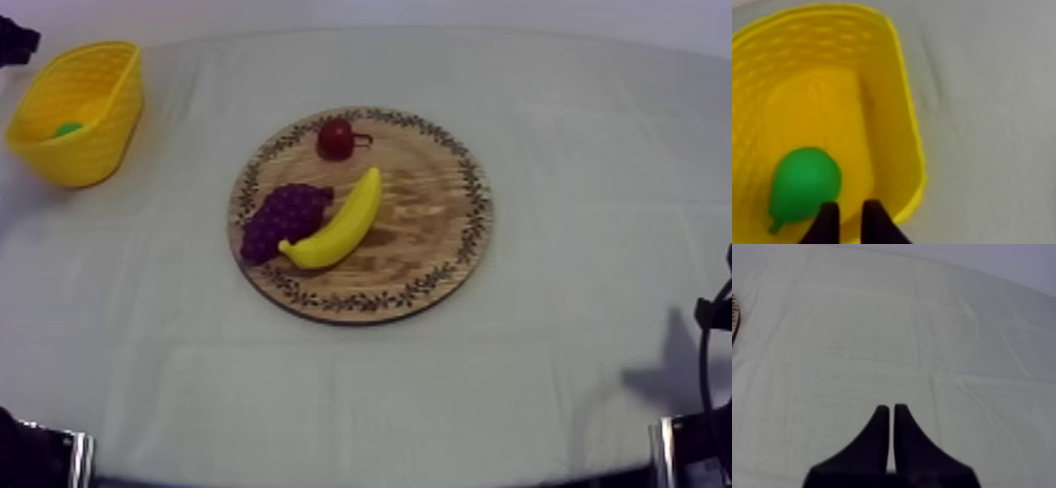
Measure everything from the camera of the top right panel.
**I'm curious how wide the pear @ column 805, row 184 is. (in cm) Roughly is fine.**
7

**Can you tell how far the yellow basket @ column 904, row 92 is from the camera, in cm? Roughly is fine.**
29

